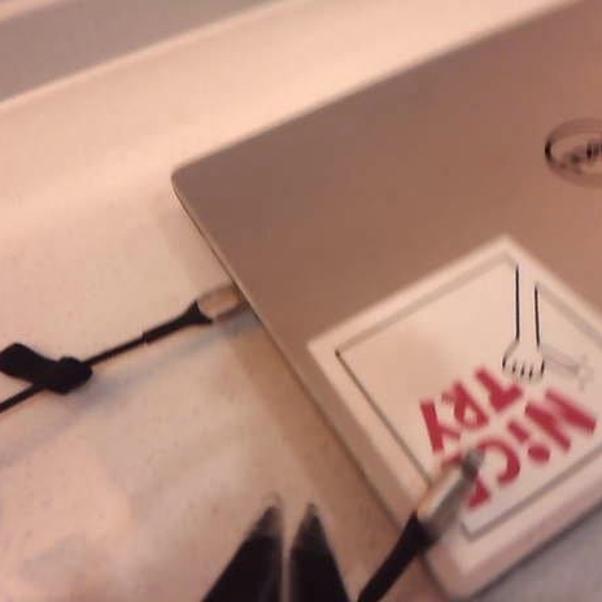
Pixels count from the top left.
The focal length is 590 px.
Of the two upright gridlines in a rule-of-thirds overlay, which one, right or left, is more distant from the red-lettered sticker at (504, 400)? left
Starting from the centre of the picture, which direction leads away from the plug at (448, 489), left or right? left
From the camera's view, if a tape measure were pulled out from the gripper to reach the red-lettered sticker at (504, 400), which way would it extend, left or right? right
